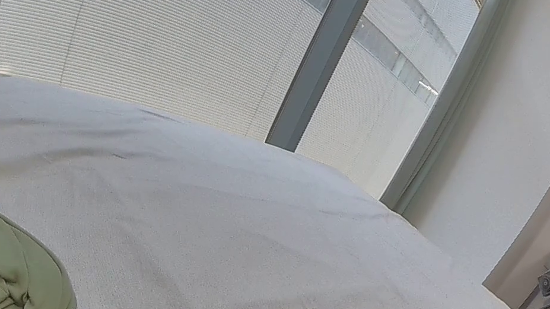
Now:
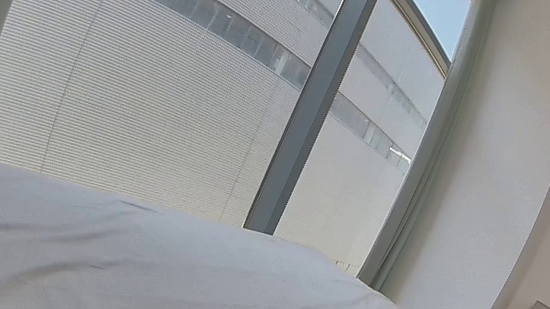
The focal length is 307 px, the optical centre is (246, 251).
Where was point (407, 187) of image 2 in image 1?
[433, 118]
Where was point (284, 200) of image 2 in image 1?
[306, 121]
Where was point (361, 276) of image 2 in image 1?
[383, 199]
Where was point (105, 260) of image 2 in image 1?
[127, 153]
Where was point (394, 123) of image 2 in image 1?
[423, 54]
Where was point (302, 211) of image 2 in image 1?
[324, 134]
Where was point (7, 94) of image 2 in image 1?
[22, 12]
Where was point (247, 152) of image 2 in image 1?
[268, 70]
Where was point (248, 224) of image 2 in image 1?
[269, 145]
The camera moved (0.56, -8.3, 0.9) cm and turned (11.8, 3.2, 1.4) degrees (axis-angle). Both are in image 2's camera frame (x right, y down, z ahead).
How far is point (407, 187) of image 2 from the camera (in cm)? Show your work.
Match in image 1: (433, 118)
Lens distortion: too large to triangulate
Depth by eye ≈ 189.0 cm
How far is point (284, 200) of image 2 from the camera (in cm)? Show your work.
Match in image 1: (306, 121)
Lens distortion: too large to triangulate
Depth by eye ≈ 151.3 cm
